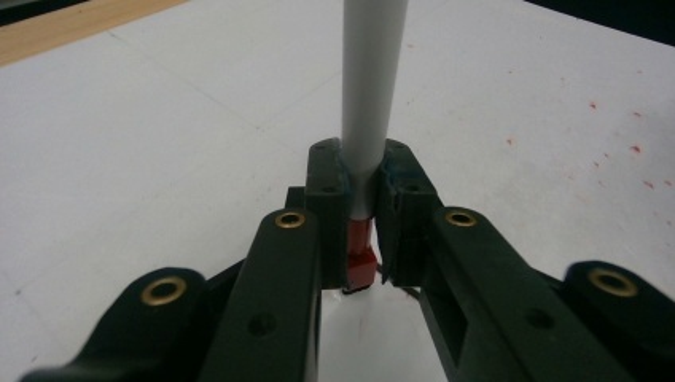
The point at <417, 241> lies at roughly 8.8 cm from the camera.
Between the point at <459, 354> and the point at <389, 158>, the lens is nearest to the point at <459, 354>.
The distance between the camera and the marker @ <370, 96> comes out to 8.7 cm.
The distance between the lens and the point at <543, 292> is 5.8 cm.
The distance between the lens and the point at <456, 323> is 7.4 cm.
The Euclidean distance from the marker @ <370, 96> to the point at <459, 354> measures 6.2 cm.
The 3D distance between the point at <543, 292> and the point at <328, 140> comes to 8.1 cm.
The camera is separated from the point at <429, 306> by 8.4 cm.
